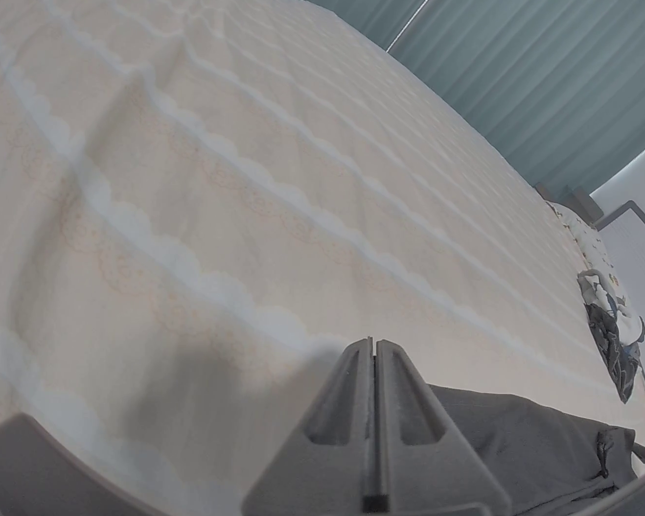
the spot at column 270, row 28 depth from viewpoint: 31 cm
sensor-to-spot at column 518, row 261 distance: 32 cm
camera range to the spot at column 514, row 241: 36 cm
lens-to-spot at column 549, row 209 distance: 94 cm
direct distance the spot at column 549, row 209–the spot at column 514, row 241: 101 cm
